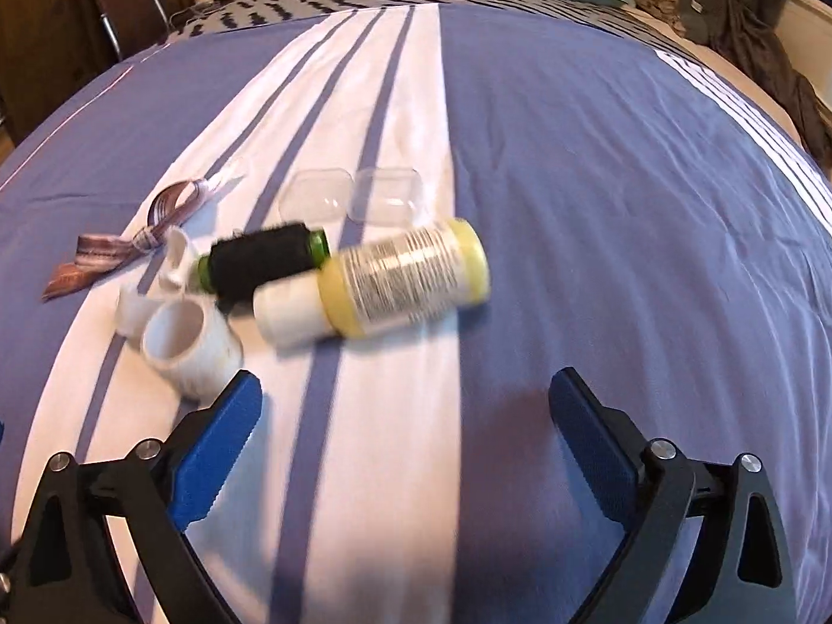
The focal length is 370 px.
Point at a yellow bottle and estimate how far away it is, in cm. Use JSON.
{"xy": [421, 273], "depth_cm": 11.7}
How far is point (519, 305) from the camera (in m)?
0.136
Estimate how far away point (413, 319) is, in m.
0.125
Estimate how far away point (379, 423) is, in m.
0.110
